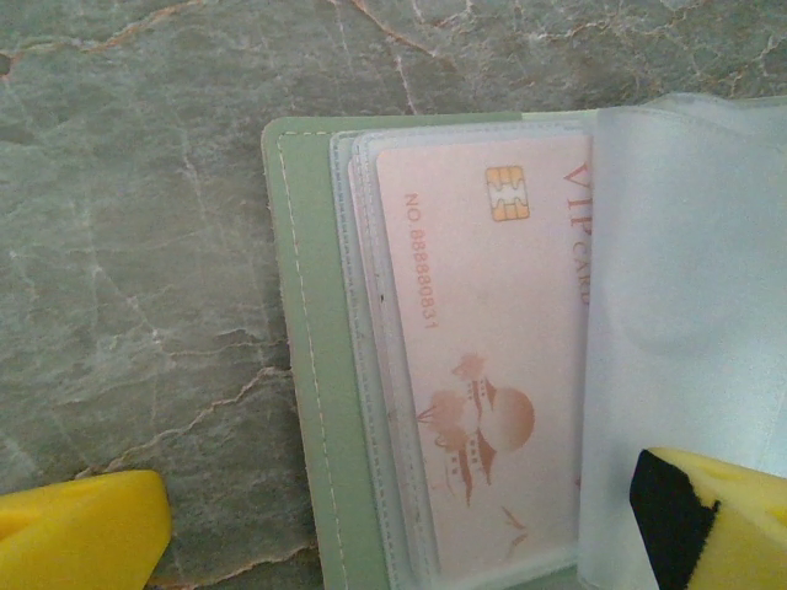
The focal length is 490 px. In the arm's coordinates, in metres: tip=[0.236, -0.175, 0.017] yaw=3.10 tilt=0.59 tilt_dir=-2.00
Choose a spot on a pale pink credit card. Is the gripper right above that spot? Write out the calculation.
Pale pink credit card: pixel (492, 370)
Where the gripper would land: (391, 472)
Error right in the picture ~ 0.020 m
Error up in the picture ~ 0.020 m
Picture right, in the arm's axes = (cos(yaw), sin(yaw)) = (cos(3.10), sin(3.10)) = (-0.999, 0.042)
Picture up, in the arm's axes = (-sin(yaw), cos(yaw)) = (-0.042, -0.999)
Move = error right * picture right + error up * picture up = 0.020 * (-0.999, 0.042) + 0.020 * (-0.042, -0.999) = (-0.021, -0.019) m
Goal = tip + move = (0.236, -0.175) + (-0.021, -0.019) = (0.215, -0.194) m
Distance to move = sqrt((-0.021)**2 + (-0.019)**2) = 0.028 m
Lined up (within 0.02 m)? 0.028 >= 0.02, so no
